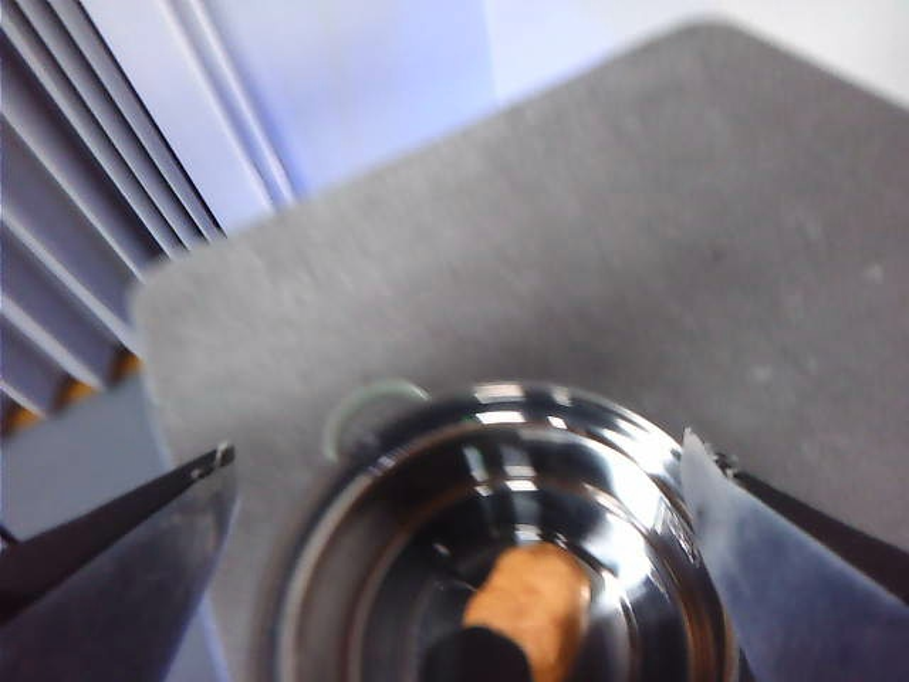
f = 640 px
fingertips to the potato near [529, 598]: right: 3.3 centimetres; down: 17.1 centimetres; forward: 14.4 centimetres
